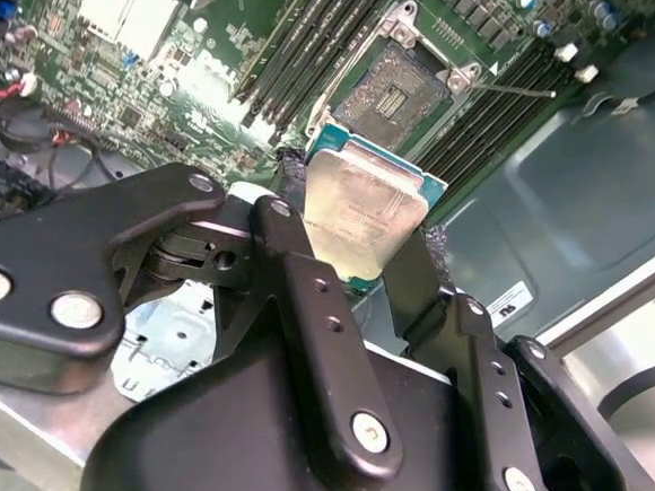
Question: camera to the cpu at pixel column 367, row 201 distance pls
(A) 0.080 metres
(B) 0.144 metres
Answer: B

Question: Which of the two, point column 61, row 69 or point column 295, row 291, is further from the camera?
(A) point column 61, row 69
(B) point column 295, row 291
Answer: A

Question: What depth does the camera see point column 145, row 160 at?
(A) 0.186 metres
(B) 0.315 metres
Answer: B

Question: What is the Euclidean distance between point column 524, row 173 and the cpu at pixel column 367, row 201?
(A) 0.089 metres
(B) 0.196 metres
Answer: B

